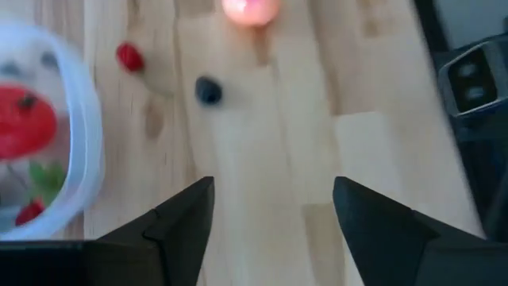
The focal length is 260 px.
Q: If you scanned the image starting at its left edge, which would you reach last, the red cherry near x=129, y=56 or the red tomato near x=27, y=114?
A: the red cherry
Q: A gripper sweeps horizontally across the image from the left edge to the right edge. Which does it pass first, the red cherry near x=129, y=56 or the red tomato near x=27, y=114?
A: the red tomato
